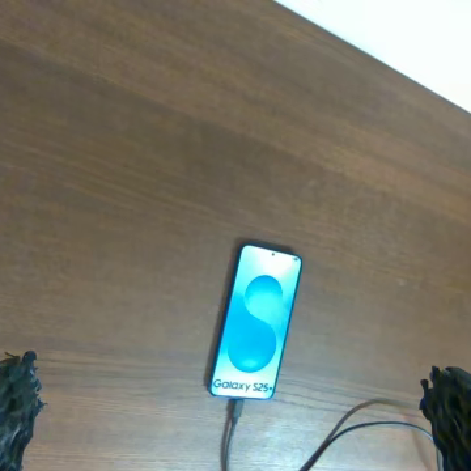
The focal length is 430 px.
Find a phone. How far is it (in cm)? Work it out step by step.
Pixel: (267, 276)
Edges: (239, 397), (273, 250)
Apparent size = √((273 − 239)² + (397 − 250)²) = 151 px
Real size ≈ 15.6 cm
Depth = focal length × real size / apparent size = 430 × 15.6 / 151 = 44.4 cm
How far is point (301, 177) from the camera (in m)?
0.472
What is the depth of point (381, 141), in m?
0.517
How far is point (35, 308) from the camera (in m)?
0.364
